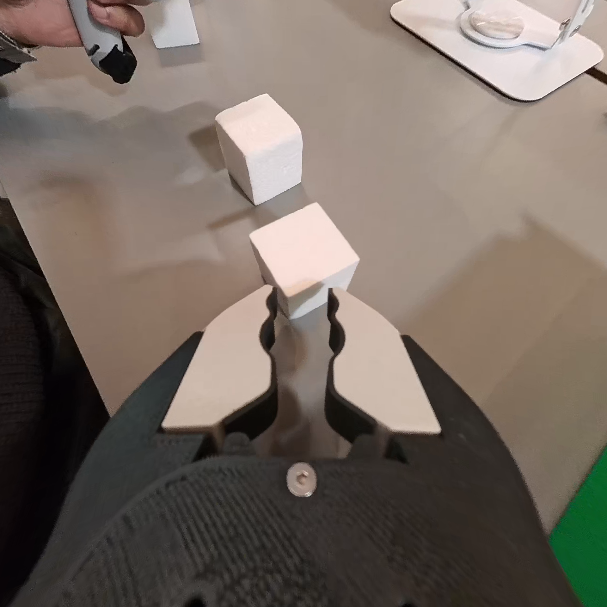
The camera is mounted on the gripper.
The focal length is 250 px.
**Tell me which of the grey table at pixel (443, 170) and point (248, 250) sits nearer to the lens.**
Point (248, 250).

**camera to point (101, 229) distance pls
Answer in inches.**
Approximately 8.2 inches.

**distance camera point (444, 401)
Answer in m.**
Approximately 0.071 metres.

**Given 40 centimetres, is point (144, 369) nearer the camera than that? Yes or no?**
Yes.

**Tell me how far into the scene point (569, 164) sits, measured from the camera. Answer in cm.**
Approximately 24.6 centimetres.

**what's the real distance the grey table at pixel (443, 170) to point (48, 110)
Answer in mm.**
Approximately 394 millimetres.

